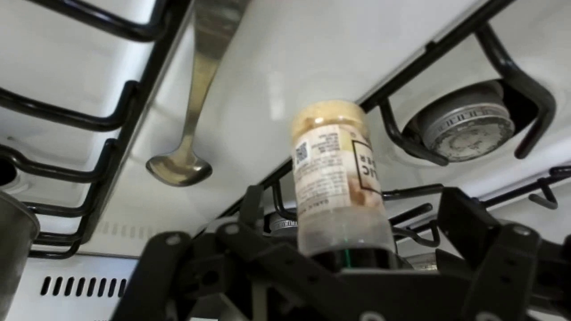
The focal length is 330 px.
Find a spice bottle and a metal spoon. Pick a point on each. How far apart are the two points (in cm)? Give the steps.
Spice bottle: at (341, 217), depth: about 14.6 cm
Metal spoon: at (179, 168), depth: about 21.3 cm
Offset across the image: about 9.7 cm
Depth offset = 21.3 - 14.6 = 6.7 cm
Total distance = sqrt(offset across the image^2 + depth offset^2) = sqrt(9.7^2 + 6.7^2) = 11.8 cm
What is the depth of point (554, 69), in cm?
18.6
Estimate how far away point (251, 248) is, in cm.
10.1
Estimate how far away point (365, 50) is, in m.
0.151
